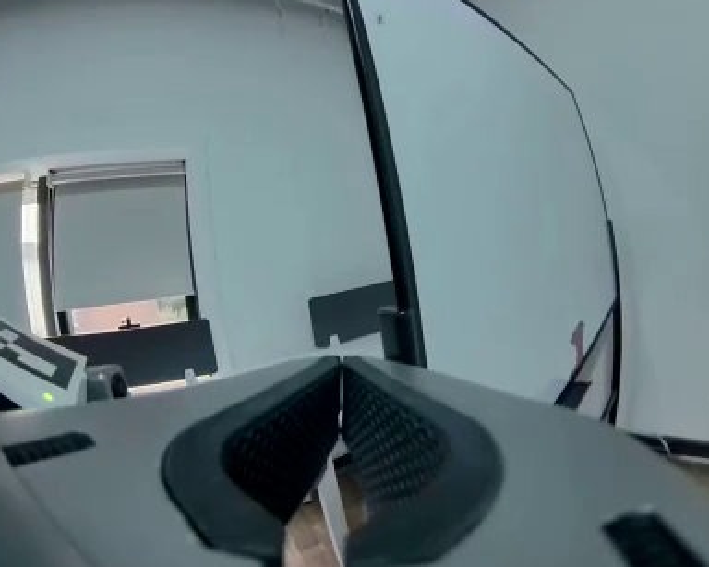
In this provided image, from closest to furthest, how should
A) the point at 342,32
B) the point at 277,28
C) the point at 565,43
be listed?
the point at 565,43 → the point at 277,28 → the point at 342,32

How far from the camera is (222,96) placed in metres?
1.143

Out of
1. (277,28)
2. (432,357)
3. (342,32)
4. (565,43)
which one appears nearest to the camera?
(432,357)

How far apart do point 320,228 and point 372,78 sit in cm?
124.1

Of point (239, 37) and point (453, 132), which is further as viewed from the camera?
point (239, 37)

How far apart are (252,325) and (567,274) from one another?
4.218 feet

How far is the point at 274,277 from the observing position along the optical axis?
1381 millimetres

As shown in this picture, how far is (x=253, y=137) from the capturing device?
4.106 feet

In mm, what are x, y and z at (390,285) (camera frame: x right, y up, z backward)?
(187, -12, -1458)

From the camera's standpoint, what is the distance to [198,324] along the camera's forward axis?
104.4 cm

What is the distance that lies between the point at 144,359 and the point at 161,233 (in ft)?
1.979

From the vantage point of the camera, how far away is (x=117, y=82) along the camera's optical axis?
0.874 m

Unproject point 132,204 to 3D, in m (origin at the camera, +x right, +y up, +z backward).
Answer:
(-1.077, 0.342, -1.078)

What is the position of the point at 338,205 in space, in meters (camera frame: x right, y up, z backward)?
(-0.085, 0.428, -1.501)

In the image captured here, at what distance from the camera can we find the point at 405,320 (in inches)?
10.48

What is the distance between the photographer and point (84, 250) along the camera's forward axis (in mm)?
992

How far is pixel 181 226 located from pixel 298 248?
1.984 feet

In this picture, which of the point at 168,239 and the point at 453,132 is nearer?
the point at 453,132

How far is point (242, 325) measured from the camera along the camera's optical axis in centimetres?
133.3

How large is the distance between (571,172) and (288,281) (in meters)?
1.262

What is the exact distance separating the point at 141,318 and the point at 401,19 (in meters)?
1.540

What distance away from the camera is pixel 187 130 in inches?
43.12

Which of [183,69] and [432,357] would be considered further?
[183,69]
